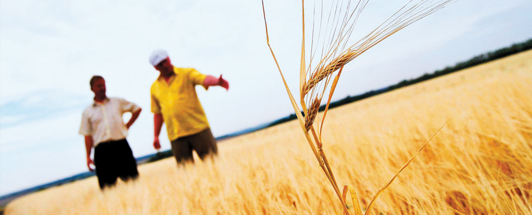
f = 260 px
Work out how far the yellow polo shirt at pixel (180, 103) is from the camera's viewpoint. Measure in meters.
Depth: 2.592m.
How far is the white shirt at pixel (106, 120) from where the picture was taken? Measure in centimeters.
Approximately 269.0cm.
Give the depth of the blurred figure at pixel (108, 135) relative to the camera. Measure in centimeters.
267.2cm.
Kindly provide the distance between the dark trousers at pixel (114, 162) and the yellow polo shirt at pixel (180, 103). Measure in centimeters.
Roughly 99.8cm in a straight line.
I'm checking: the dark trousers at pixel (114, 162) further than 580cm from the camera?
no
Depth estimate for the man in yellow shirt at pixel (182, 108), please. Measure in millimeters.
Close to 2592mm.
